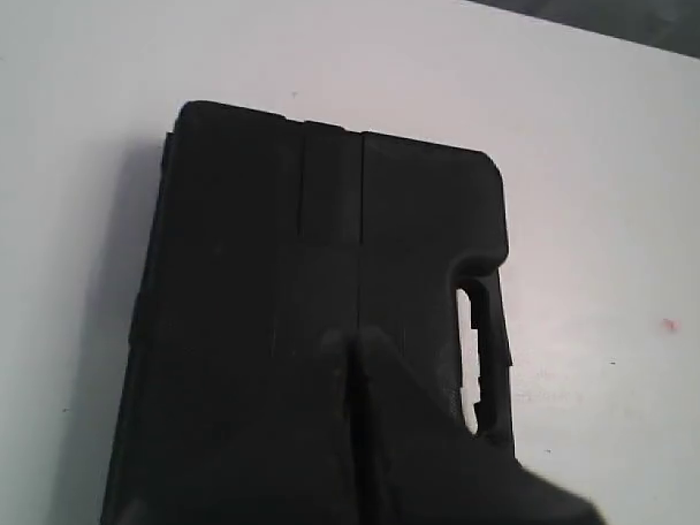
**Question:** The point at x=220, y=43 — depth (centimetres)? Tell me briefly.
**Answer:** From the viewpoint of this photo, the point at x=220, y=43 is 40.9cm away.

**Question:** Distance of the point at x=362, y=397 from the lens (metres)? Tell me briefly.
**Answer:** Seen from the camera, the point at x=362, y=397 lies at a depth of 0.096m.

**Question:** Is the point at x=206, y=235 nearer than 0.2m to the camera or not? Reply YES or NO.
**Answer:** NO.

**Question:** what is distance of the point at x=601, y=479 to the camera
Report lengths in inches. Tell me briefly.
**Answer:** Along the camera's viewing axis, the point at x=601, y=479 is 15.4in out.

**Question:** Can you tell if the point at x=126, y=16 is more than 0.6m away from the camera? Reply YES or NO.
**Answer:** NO.

